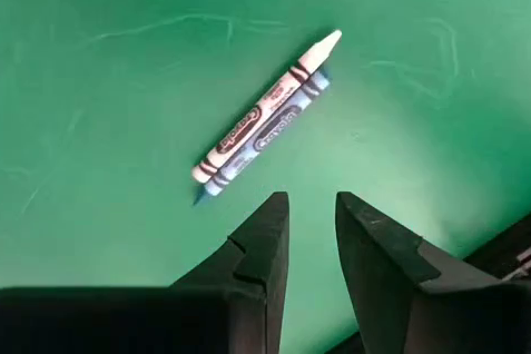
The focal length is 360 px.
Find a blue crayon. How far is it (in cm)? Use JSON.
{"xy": [275, 128], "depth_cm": 16.7}
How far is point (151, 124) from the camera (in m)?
0.161
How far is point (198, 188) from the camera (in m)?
0.182
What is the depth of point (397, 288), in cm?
6.7
